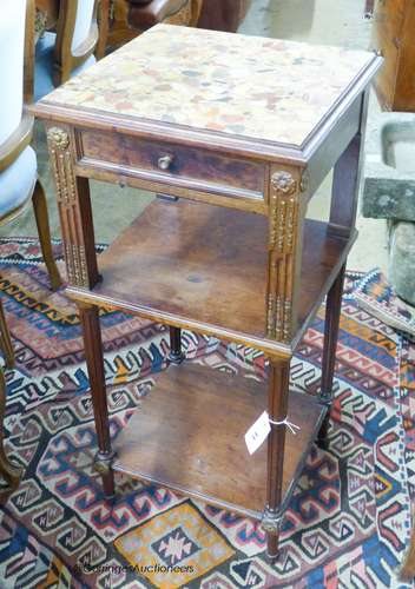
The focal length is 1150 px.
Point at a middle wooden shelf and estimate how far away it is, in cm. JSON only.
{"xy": [208, 270], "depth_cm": 183.5}
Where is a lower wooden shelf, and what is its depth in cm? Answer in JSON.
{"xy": [210, 437], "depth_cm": 210.0}
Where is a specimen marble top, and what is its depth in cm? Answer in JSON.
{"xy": [219, 81], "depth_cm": 171.4}
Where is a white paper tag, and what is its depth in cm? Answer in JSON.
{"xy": [257, 432], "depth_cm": 183.7}
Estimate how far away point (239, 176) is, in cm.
159.9
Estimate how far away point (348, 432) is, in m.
2.27
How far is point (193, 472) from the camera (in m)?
2.03
